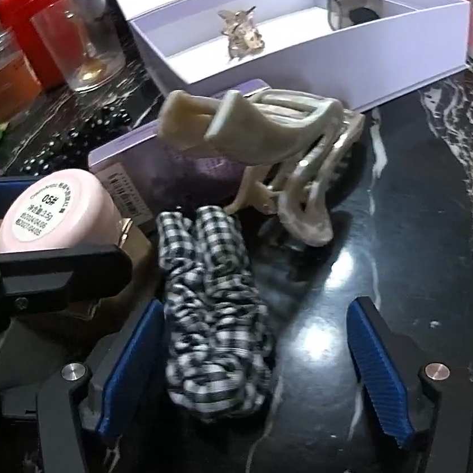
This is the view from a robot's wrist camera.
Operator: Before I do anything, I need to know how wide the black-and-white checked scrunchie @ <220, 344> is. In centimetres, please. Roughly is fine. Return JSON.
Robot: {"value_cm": 3}
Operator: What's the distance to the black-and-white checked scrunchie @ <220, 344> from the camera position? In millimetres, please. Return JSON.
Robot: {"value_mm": 102}
